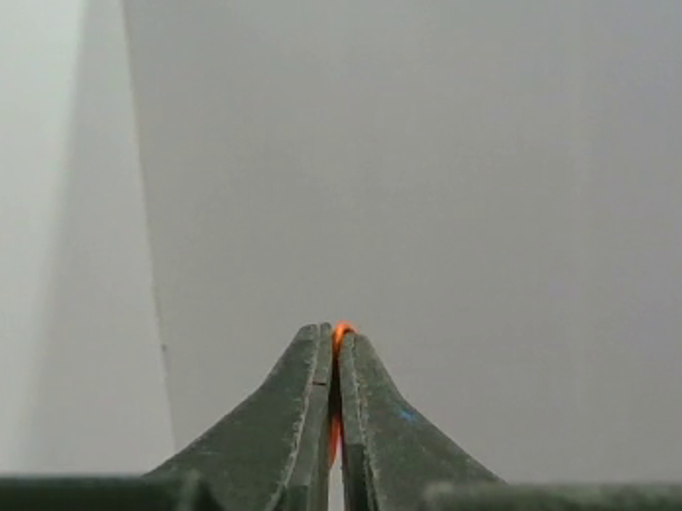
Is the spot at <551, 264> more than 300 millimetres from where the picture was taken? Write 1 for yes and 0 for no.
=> 1
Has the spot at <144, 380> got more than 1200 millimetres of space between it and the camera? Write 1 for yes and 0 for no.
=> 0
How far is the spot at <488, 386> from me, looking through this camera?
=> 672 millimetres.
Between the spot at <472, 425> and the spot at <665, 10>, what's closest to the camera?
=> The spot at <665, 10>.
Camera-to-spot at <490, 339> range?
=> 664 millimetres.
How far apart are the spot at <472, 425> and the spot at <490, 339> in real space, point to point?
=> 81 millimetres.
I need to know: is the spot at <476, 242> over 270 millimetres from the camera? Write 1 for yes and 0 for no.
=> 1
